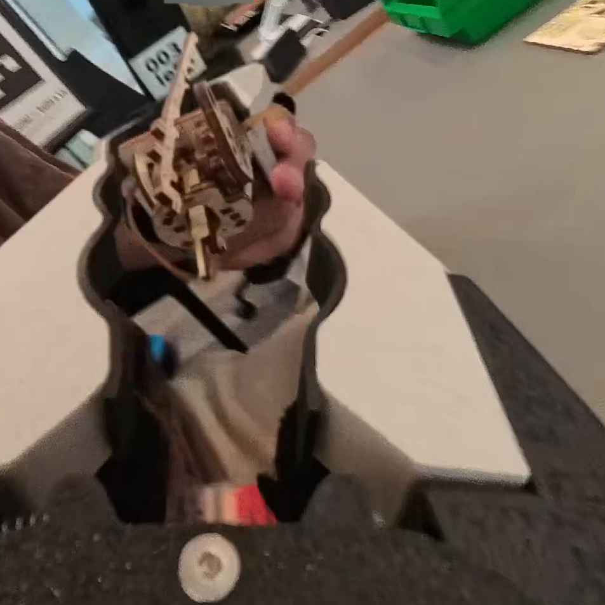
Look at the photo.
* **distance camera to pixel (426,344):** 3 inches
* **distance camera to pixel (355,349):** 3 inches
* **distance camera to pixel (538,363):** 3 inches
* **distance camera to pixel (501,249):** 12 inches
